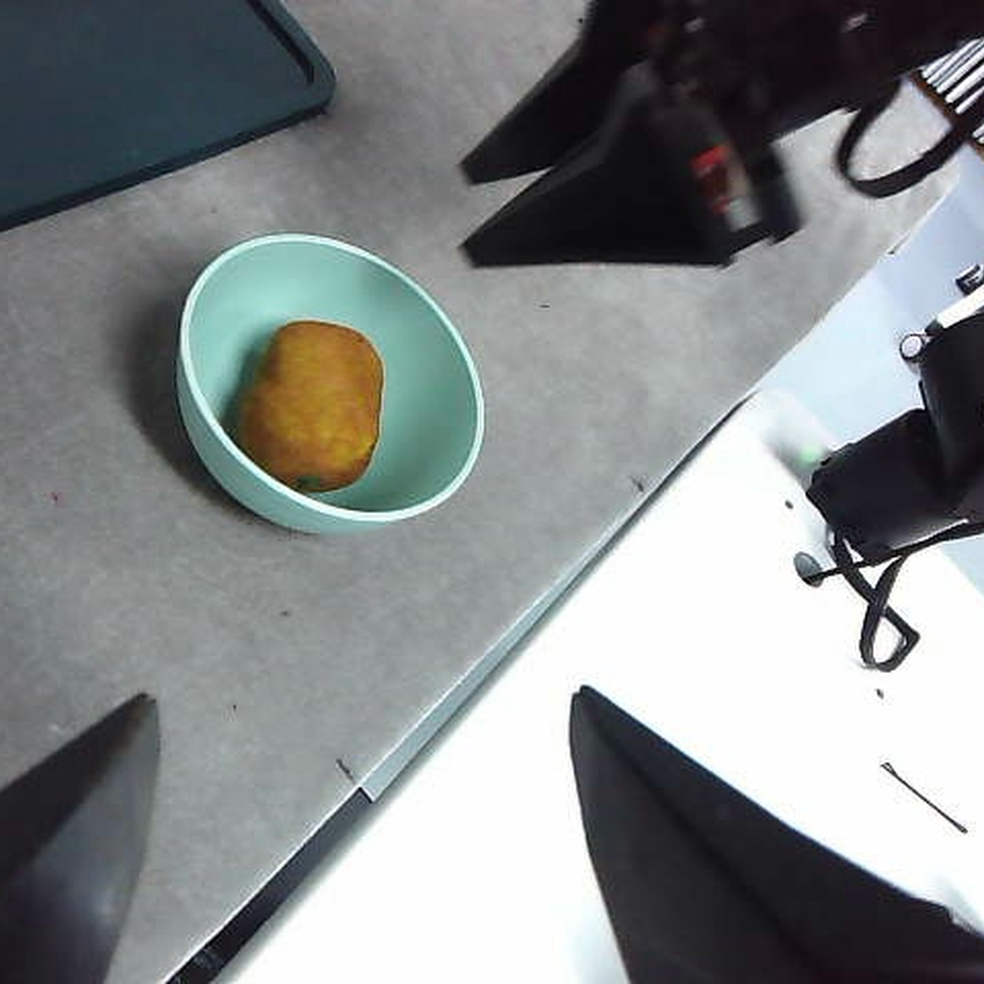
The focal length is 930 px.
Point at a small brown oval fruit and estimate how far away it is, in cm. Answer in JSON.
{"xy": [308, 415], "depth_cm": 33.6}
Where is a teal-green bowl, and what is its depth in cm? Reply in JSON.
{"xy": [273, 281], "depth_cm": 37.5}
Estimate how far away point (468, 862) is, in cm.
33.8
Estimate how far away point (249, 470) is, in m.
0.312
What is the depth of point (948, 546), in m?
0.549
